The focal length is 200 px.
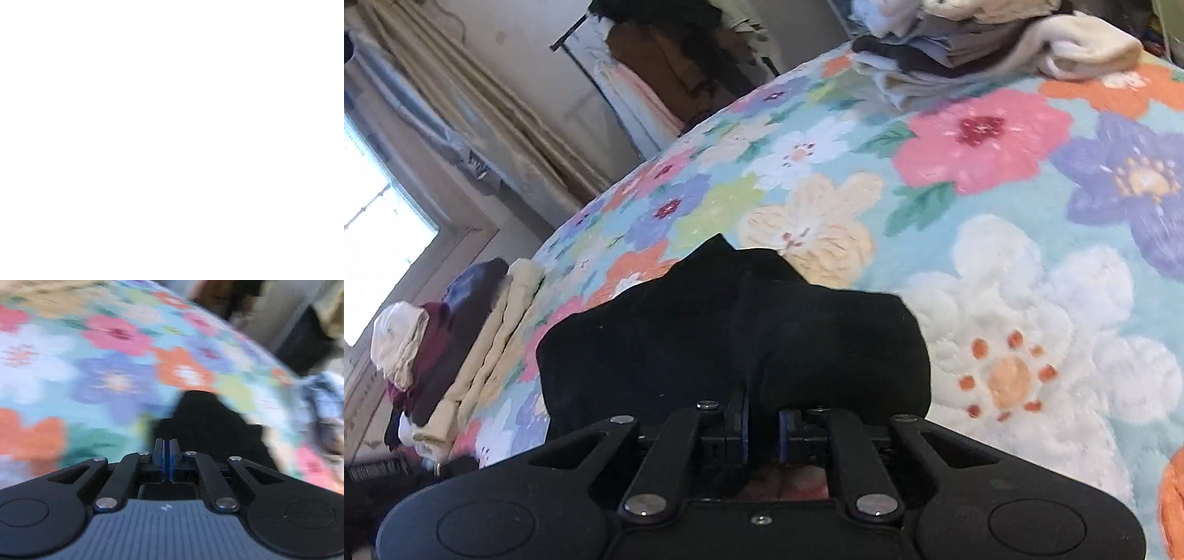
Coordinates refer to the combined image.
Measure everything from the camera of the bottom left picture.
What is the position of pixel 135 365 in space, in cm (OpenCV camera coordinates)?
(-6.4, -9.4, 34.6)

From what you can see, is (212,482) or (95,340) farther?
(95,340)

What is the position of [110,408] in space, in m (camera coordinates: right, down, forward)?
(-0.082, -0.014, 0.267)

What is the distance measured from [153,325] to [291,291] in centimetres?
122.4

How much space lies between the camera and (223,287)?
0.982 metres

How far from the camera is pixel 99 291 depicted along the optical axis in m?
0.486

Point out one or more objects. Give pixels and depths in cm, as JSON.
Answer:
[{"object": "blue-white crumpled garment", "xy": [338, 413], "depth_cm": 41.5}]

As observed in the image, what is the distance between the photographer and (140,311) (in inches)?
20.19

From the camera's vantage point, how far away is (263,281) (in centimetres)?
88.2

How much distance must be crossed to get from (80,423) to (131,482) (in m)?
0.182

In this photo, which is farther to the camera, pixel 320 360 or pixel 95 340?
pixel 320 360

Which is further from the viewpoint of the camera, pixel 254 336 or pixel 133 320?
pixel 254 336

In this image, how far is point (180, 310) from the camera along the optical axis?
66.6 cm

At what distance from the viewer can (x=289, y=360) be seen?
111.4cm

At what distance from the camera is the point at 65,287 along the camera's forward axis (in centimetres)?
40.0

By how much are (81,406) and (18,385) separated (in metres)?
0.095

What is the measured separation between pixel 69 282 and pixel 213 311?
0.914 metres

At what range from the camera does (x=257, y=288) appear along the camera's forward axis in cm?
91.2
